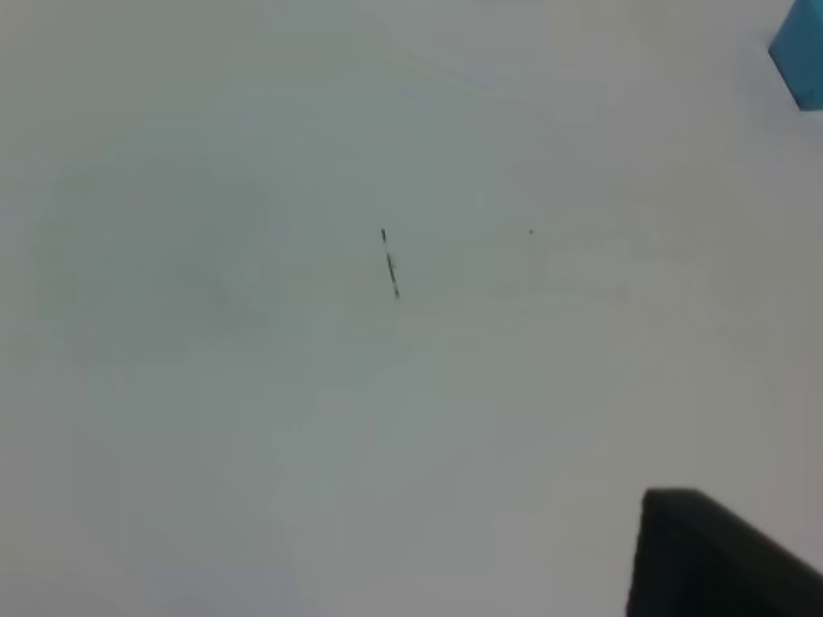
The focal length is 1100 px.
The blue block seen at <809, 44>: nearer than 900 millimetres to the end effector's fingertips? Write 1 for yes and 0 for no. 1
